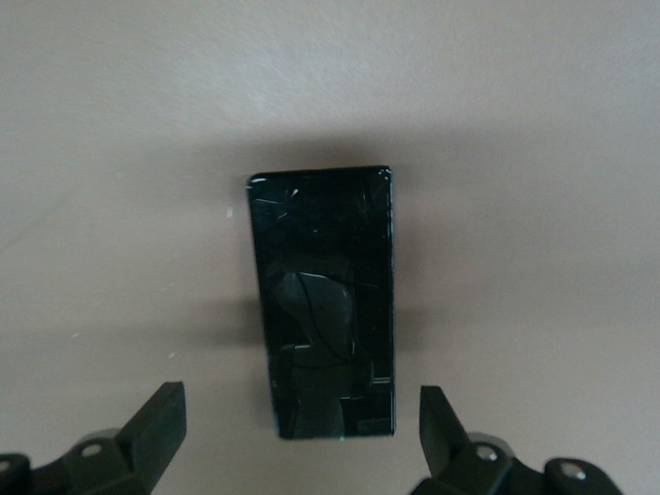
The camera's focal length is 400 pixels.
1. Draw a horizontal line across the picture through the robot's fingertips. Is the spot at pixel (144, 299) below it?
No
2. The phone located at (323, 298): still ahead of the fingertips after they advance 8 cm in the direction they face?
No
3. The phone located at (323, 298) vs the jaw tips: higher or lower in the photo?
Higher
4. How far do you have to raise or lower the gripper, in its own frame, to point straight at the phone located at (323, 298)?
Up by 3.2 cm
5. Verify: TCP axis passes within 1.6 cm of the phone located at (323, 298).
No
